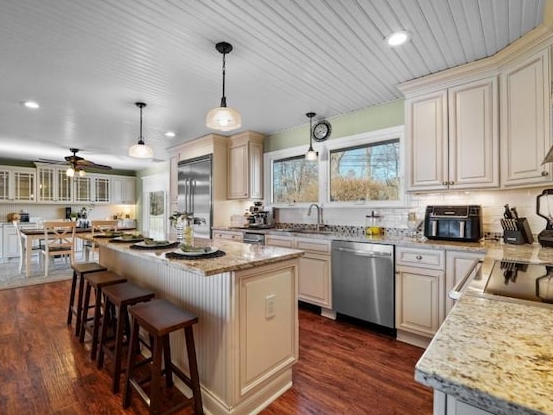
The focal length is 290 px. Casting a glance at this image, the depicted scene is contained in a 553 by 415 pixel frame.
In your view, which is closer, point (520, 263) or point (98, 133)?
point (520, 263)

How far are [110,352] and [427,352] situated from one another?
7.26 feet

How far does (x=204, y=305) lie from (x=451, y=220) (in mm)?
2312

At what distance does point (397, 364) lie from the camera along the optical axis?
2.33 meters

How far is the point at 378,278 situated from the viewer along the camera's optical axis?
2826 millimetres

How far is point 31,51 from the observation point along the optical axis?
7.11ft

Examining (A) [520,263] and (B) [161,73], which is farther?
(B) [161,73]

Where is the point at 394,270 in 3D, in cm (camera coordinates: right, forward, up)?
(108, 274, -58)

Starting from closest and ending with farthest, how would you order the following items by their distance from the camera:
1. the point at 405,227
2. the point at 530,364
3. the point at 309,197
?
the point at 530,364, the point at 405,227, the point at 309,197

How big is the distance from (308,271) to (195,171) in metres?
2.82

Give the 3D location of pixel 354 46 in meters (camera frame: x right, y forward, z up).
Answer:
(0.60, 2.30, 1.25)

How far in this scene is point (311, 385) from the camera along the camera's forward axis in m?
2.02

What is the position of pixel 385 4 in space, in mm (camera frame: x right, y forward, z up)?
(673, 1853, 1264)

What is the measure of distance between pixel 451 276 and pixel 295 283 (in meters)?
1.36

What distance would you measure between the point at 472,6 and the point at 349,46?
77 centimetres

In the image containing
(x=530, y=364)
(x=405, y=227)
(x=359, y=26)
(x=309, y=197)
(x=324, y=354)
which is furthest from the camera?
(x=309, y=197)

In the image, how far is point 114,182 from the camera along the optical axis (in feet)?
27.2

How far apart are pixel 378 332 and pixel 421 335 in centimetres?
41

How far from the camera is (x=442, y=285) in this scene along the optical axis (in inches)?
98.6

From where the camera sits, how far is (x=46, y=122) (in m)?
3.93

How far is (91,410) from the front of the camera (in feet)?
5.55

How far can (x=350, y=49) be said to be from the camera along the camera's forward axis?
234 centimetres

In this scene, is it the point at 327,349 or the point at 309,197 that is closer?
the point at 327,349
